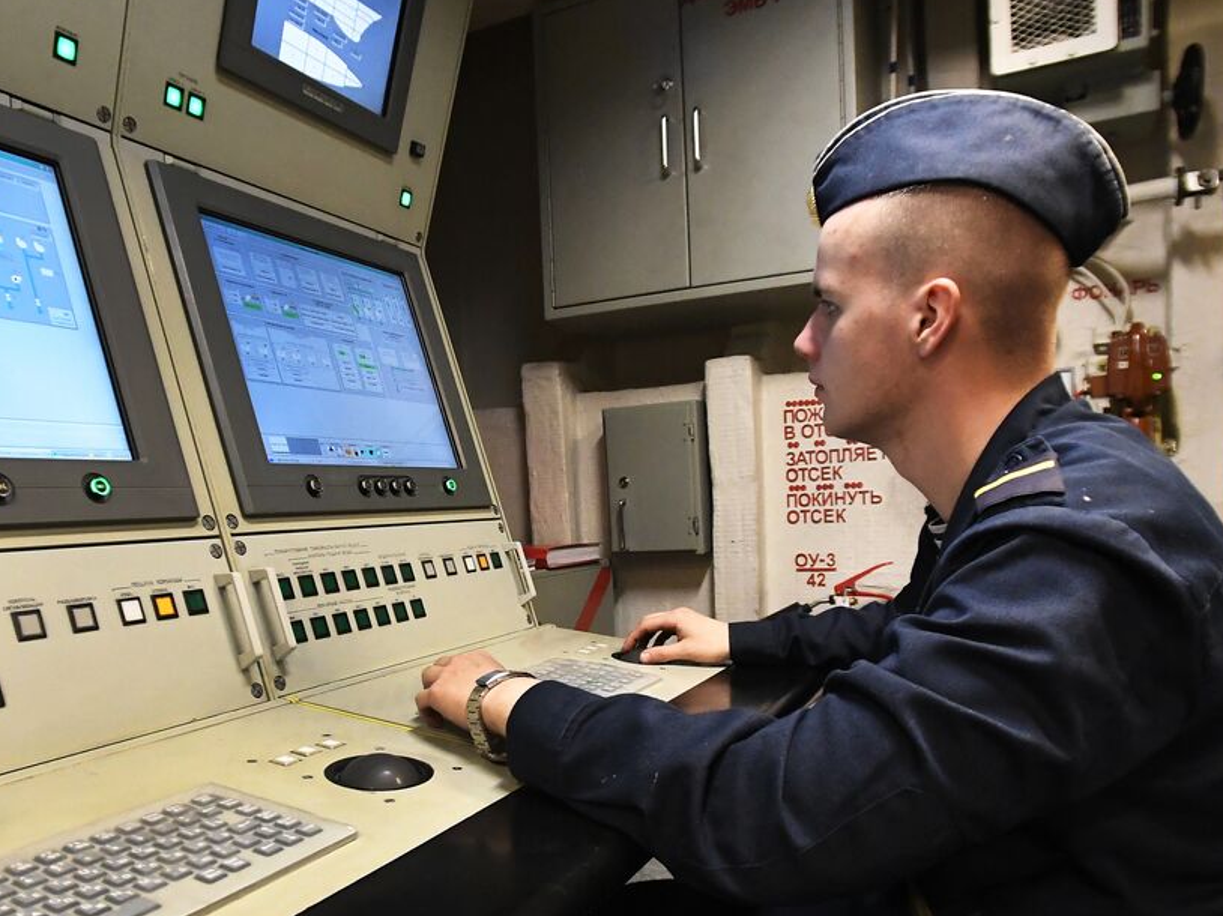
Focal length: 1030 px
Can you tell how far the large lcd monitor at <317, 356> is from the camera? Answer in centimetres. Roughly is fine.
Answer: approx. 118cm
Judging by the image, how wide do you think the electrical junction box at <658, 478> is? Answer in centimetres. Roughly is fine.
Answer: approx. 19cm
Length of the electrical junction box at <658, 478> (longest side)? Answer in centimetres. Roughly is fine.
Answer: approx. 27cm
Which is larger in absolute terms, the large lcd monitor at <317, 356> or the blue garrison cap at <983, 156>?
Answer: the large lcd monitor
